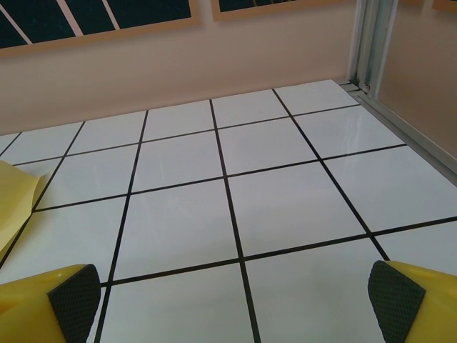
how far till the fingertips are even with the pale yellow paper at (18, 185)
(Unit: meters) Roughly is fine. 0.20 m
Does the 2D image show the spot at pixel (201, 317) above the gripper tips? No
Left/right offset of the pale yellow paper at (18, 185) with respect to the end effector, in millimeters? Left: 230 mm
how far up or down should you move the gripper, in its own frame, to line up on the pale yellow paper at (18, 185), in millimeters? Down: 73 mm
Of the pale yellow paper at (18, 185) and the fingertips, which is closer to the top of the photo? The pale yellow paper at (18, 185)
